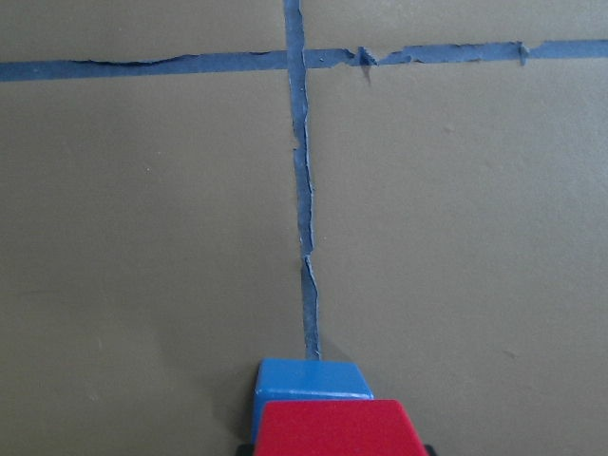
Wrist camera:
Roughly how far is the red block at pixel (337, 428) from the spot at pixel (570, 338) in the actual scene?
approximately 6.7 inches

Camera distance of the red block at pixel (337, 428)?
approximately 5.6 inches

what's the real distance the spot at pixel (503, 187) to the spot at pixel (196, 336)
approximately 7.2 inches

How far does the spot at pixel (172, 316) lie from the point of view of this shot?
approximately 9.1 inches

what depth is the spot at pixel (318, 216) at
approximately 9.3 inches

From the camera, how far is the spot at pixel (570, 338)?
approximately 9.6 inches

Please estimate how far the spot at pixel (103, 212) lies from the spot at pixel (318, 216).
approximately 4.4 inches

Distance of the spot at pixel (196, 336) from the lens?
approximately 9.1 inches

